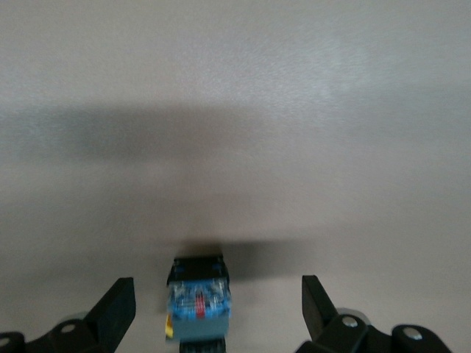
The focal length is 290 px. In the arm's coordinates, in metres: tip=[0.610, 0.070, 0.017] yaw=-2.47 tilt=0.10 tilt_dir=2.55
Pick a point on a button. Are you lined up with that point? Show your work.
Button: at (199, 304)
Where the gripper would land: (218, 281)
Offset right in the image ≈ -0.009 m
Offset up in the image ≈ -0.003 m
Image right, in the arm's axes = (cos(yaw), sin(yaw)) = (cos(-2.47), sin(-2.47)) = (-0.783, -0.622)
Image up, in the arm's axes = (-sin(yaw), cos(yaw)) = (0.622, -0.783)
Move = offset right × image right + offset up × image up = -0.009 × (-0.783, -0.622) + (-0.003) × (0.622, -0.783) = (0.005, 0.008) m
Target = tip + move = (0.610, 0.070) + (0.005, 0.008) = (0.615, 0.078) m
Length of the move = √(0.005² + 0.008²) = 0.009 m
Lined up (within 0.02 m)? 0.009 < 0.02, so yes
